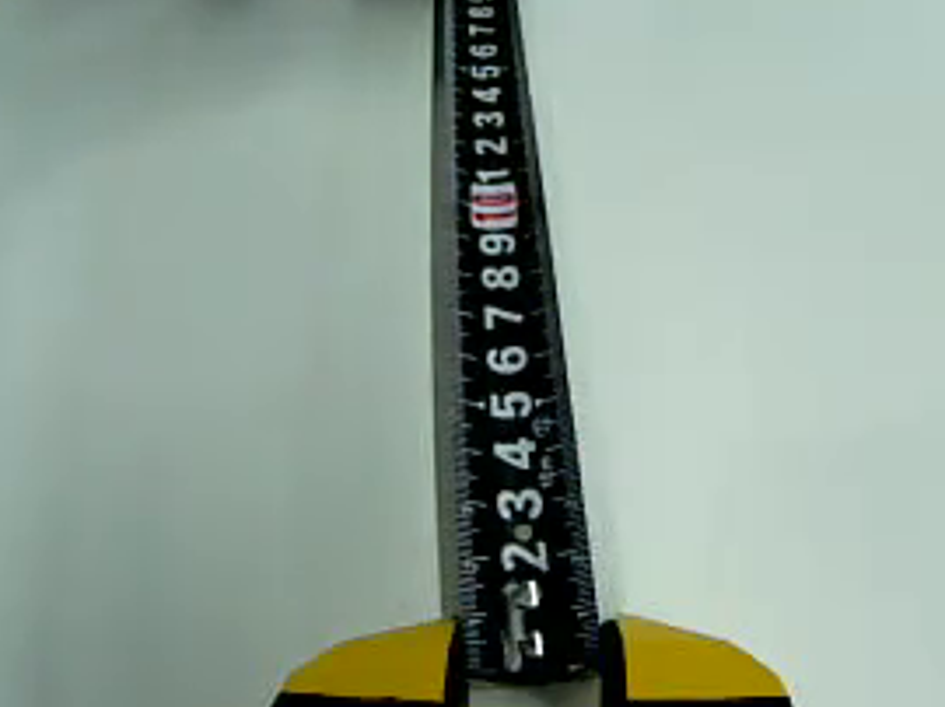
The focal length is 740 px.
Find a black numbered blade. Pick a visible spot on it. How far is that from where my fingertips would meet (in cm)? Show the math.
Where the fingertips would meet: at (561, 598), depth ≈ 12.5 cm
Black numbered blade: at (523, 600), depth ≈ 11.3 cm
Forward = object depth - fingertip depth = 11.3 - 12.5 = -1.2 cm
Right of the fingertips ≈ -0.7 cm
Down from the fingertips ≈ -0.6 cm
Straight-line distance = √(forward² + right² + down²) = √((-1.2)² + (-0.7)² + (-0.6)²) = 1.5 cm
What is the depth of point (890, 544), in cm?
13.9
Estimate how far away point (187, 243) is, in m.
0.180
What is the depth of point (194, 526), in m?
0.137
